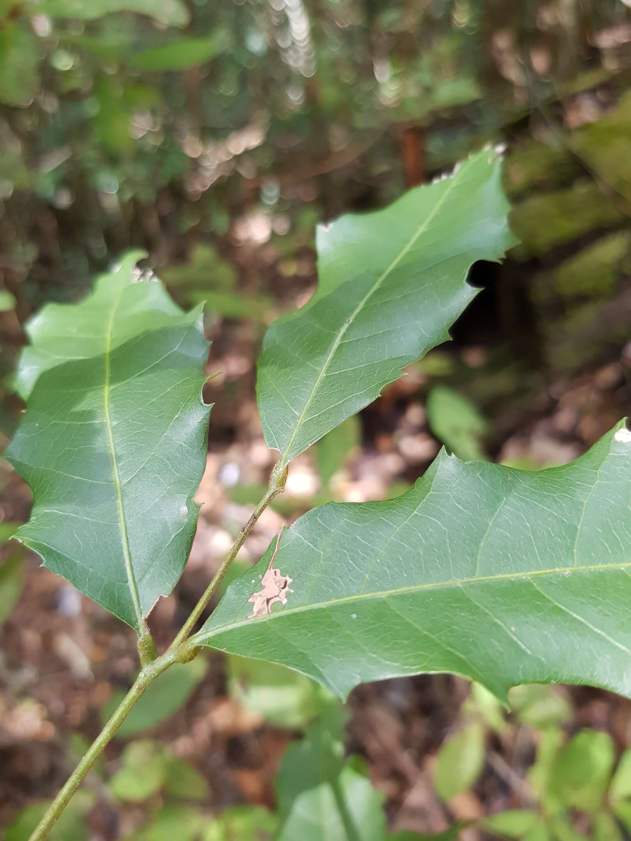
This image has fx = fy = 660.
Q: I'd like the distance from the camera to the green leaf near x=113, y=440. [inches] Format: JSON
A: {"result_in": 6.1}
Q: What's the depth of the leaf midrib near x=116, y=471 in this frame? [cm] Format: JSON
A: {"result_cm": 15.1}
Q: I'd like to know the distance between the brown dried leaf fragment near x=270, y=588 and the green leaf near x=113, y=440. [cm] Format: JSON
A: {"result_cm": 5.2}
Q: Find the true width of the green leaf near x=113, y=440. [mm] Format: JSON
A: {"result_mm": 44}
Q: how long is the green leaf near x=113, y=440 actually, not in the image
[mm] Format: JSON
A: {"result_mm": 81}
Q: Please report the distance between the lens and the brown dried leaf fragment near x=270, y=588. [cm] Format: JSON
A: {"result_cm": 13.4}
